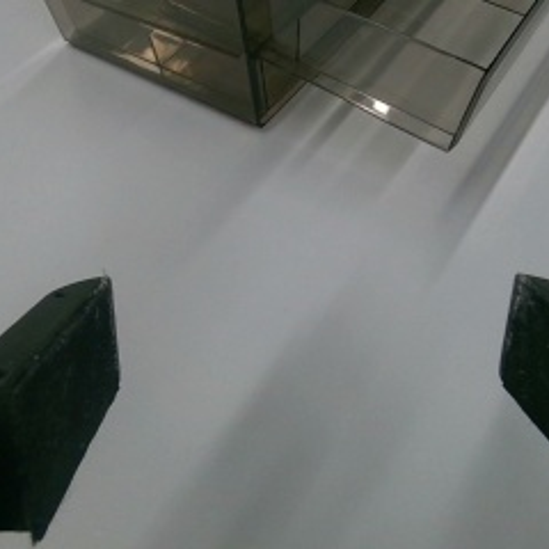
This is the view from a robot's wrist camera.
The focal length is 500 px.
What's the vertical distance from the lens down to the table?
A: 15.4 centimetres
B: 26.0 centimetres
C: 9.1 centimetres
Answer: A
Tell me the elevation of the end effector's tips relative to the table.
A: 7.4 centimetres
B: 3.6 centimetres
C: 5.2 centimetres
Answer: C
